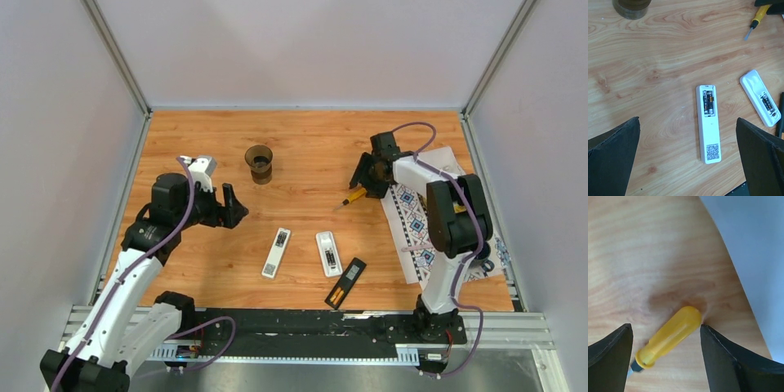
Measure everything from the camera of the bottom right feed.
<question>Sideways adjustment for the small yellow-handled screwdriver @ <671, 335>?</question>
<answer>8 mm to the right</answer>
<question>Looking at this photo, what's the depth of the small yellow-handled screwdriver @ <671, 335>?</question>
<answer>~145 mm</answer>
